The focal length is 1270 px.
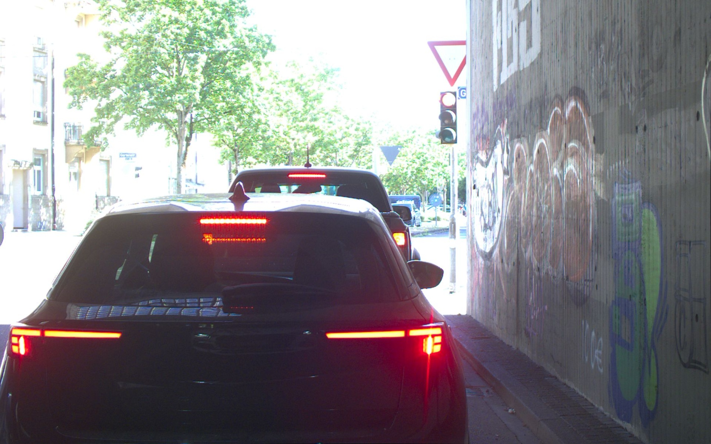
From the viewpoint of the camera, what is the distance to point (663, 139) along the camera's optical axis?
705cm

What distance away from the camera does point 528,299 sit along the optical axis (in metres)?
11.9

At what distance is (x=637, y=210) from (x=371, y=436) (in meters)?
3.84

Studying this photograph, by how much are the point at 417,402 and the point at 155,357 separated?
91 cm

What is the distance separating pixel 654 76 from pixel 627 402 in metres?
2.08

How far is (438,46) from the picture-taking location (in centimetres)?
1931

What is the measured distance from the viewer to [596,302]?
8.81 m

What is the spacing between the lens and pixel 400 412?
14.5 ft

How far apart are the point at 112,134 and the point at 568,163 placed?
1977 inches

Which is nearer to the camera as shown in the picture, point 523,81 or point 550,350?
point 550,350

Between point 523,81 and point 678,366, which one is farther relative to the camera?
point 523,81

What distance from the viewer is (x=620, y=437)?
304 inches

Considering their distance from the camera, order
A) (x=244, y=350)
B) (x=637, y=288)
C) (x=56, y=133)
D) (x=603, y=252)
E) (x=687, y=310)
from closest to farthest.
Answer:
(x=244, y=350) < (x=687, y=310) < (x=637, y=288) < (x=603, y=252) < (x=56, y=133)

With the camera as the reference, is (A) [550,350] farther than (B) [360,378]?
Yes

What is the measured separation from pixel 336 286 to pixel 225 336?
47 centimetres

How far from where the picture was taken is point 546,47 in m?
11.0

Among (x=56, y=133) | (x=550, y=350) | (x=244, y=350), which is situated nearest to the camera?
(x=244, y=350)

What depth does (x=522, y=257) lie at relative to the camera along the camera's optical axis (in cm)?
1230

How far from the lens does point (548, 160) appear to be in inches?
427

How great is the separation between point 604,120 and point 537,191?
274 centimetres

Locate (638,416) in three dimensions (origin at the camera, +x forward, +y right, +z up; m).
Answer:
(7.63, 1.72, -1.19)

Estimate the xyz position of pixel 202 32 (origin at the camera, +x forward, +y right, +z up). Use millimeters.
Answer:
(55238, -6572, 8017)

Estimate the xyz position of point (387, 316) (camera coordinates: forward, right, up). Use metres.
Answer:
(4.49, 0.12, -0.35)
